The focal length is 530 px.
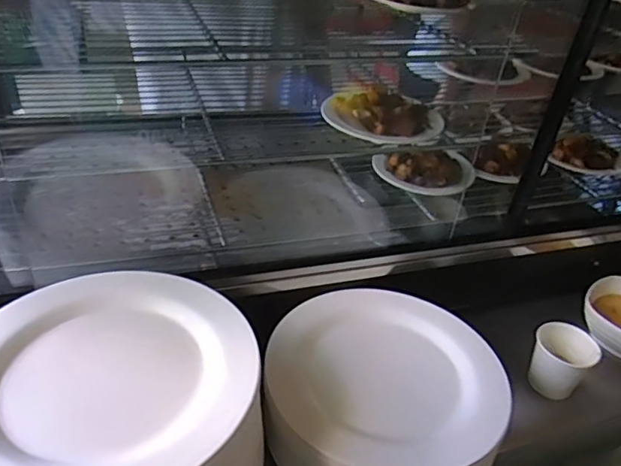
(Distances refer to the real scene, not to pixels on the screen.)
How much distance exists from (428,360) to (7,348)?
409mm

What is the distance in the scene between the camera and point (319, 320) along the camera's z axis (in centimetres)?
61.6

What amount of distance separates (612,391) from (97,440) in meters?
0.665

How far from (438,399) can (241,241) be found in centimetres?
30.8

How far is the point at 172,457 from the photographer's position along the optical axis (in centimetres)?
38.0

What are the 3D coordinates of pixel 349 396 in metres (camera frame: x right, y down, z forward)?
(0.039, 0.165, 0.542)

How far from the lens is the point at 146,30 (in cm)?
101.2

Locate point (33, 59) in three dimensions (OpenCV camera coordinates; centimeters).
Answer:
(-46.6, -29.2, 89.2)

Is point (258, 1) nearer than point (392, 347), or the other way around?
point (392, 347)

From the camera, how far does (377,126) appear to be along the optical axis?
624 mm

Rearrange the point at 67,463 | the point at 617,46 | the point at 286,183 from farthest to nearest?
the point at 617,46 → the point at 286,183 → the point at 67,463

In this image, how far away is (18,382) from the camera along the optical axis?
414mm

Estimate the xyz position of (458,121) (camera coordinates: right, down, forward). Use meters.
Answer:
(0.244, -0.184, 0.888)

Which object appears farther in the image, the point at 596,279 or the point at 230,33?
the point at 230,33

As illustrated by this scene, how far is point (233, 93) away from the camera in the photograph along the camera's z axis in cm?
112.3

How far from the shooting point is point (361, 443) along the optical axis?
49.4cm

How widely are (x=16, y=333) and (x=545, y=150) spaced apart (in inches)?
23.00

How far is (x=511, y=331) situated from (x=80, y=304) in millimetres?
588

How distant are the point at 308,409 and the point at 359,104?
1.177 ft

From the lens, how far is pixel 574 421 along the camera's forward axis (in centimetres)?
75.6

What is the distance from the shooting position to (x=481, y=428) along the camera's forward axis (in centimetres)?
51.0

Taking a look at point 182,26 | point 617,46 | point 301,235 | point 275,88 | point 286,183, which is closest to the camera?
point 301,235

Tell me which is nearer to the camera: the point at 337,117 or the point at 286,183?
the point at 337,117
